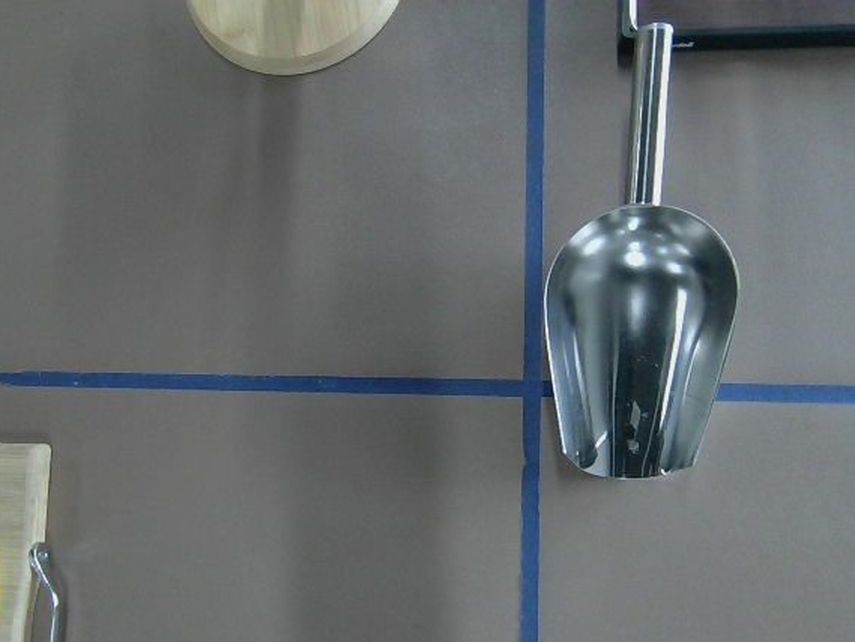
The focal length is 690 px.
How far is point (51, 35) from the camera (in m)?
0.483
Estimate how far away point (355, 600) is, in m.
0.407
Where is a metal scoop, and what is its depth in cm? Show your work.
Position in the image: (642, 284)
Edges: (571, 238), (736, 267)
Span in the image = √((736 - 571)² + (267 - 238)²) = 168 px
Physical span ≈ 8.3 cm
Distance from the camera = focal length · physical span / span in the image = 690 · 8.3 / 168 = 34.1 cm
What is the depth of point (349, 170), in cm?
43.8
